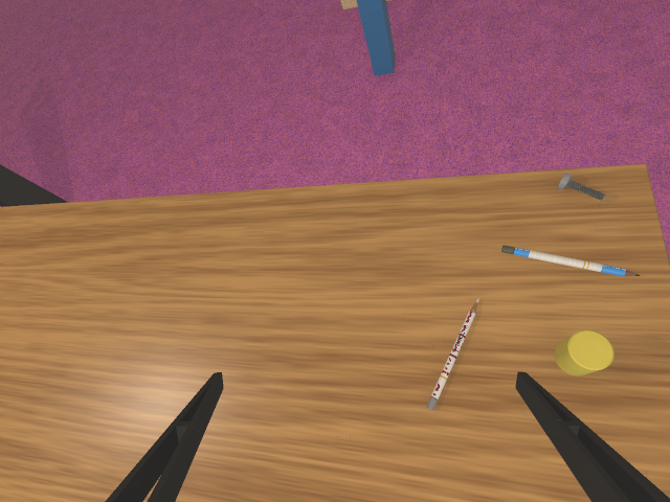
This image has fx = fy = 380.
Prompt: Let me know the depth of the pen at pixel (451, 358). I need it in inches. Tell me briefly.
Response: The z-distance from the camera to the pen at pixel (451, 358) is 15.7 inches.

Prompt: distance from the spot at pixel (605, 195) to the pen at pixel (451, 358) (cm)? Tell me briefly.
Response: The distance from the spot at pixel (605, 195) to the pen at pixel (451, 358) is 24.2 centimetres.

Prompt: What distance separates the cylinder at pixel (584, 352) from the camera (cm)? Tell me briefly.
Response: The cylinder at pixel (584, 352) has a depth from the camera of 32.9 centimetres.

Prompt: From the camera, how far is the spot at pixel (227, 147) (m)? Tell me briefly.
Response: The estimated depth of the spot at pixel (227, 147) from the camera is 1.762 metres.

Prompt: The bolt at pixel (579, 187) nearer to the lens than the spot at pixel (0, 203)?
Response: Yes

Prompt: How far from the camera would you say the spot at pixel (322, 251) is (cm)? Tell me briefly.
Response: The estimated depth of the spot at pixel (322, 251) from the camera is 49.9 centimetres.

